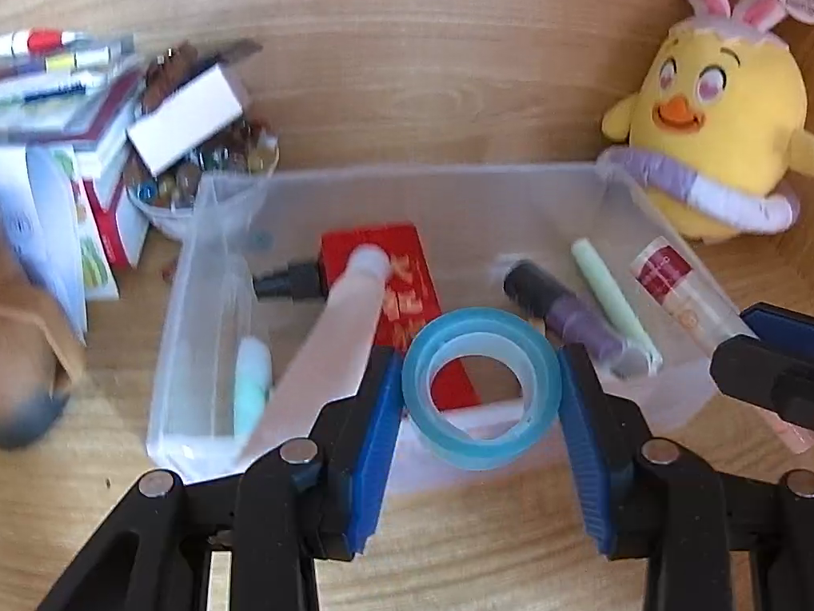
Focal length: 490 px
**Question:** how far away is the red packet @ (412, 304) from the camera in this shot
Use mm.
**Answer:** 241 mm

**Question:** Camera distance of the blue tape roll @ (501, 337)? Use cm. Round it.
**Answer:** 12 cm

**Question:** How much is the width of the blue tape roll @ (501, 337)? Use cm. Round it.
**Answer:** 4 cm

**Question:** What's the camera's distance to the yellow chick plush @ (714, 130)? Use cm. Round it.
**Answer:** 31 cm

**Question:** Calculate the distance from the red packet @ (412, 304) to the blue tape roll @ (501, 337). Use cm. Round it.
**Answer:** 13 cm

